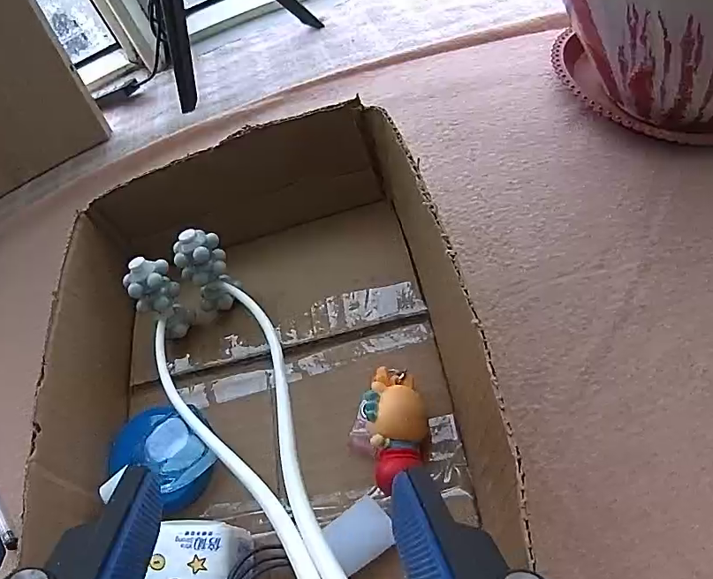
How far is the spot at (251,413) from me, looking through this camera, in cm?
It's about 23.6 cm away.

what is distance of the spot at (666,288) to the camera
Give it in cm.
The depth is 22.9 cm.

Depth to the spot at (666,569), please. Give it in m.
The depth is 0.161 m.

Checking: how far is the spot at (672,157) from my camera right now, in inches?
10.8 in, roughly.

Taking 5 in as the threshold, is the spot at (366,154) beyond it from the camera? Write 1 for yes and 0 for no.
1

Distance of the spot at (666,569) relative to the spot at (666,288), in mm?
About 127 mm, straight-line.

